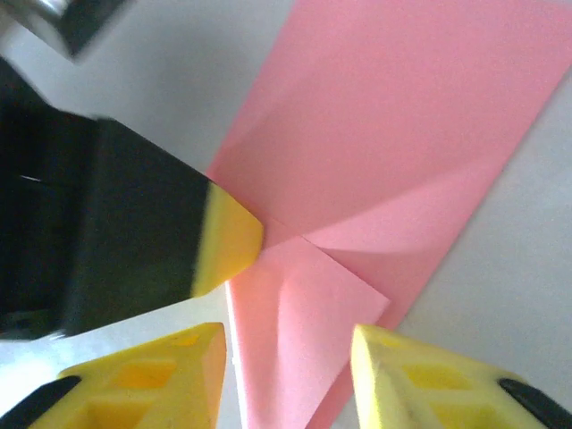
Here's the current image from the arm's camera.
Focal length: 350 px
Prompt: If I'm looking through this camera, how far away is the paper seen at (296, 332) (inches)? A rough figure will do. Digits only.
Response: 5

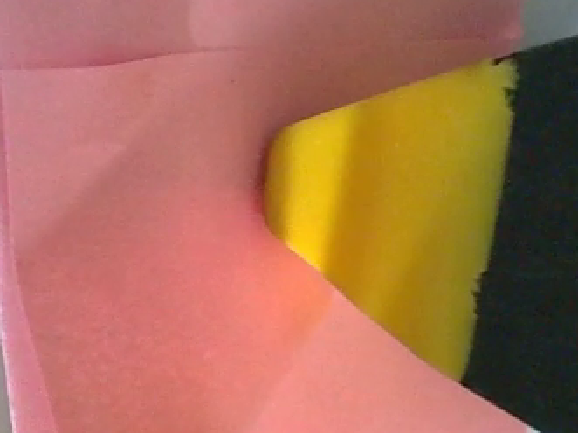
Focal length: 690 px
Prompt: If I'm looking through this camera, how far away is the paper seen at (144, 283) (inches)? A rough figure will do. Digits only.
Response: 4

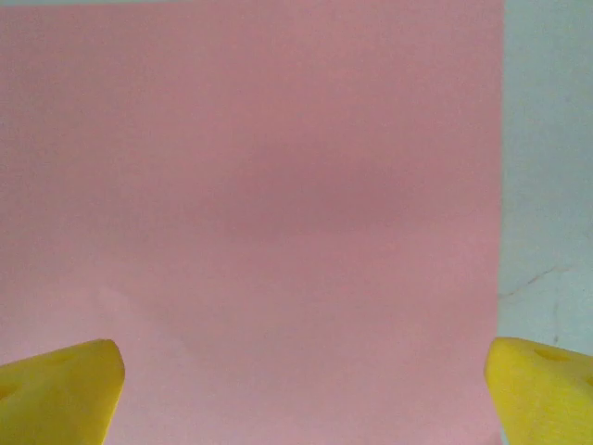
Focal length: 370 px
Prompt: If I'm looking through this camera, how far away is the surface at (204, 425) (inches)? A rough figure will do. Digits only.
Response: 6

